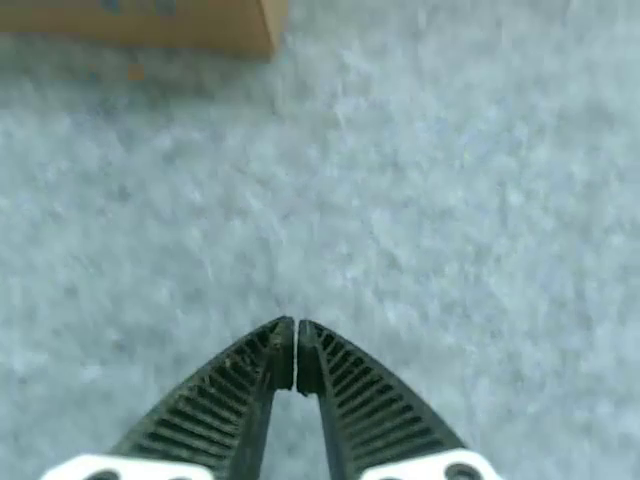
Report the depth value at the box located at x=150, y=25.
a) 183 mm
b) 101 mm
a)

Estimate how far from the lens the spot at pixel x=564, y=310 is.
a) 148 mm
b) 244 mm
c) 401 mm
a)

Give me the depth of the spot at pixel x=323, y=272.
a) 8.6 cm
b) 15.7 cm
b)

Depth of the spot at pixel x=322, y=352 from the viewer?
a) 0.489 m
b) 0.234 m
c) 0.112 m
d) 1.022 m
c)

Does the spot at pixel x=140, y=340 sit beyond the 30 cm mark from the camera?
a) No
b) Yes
a)

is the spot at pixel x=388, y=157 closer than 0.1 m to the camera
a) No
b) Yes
a)

